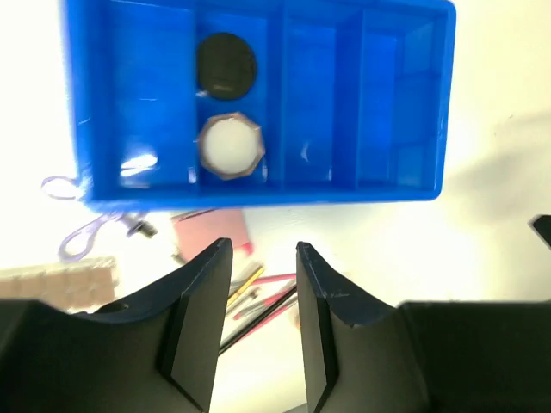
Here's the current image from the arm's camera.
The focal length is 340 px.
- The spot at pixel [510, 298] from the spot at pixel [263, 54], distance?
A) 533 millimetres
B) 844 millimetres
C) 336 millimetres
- A
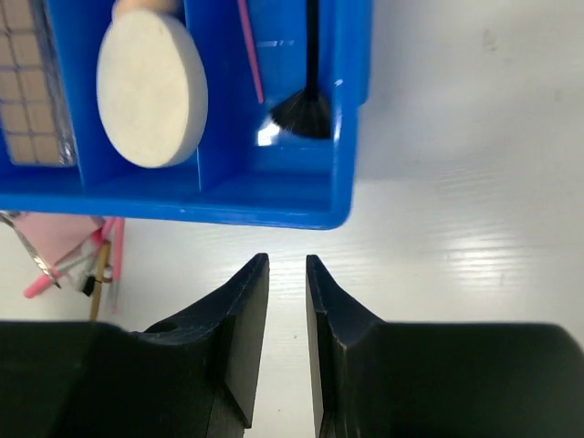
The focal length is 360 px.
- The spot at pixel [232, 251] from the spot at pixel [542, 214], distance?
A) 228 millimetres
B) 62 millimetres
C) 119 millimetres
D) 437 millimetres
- A
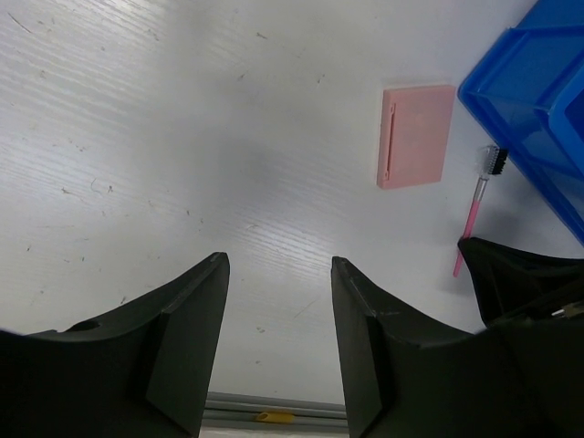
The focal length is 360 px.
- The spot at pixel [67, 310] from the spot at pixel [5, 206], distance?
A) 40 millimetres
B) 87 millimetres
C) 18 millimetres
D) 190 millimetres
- B
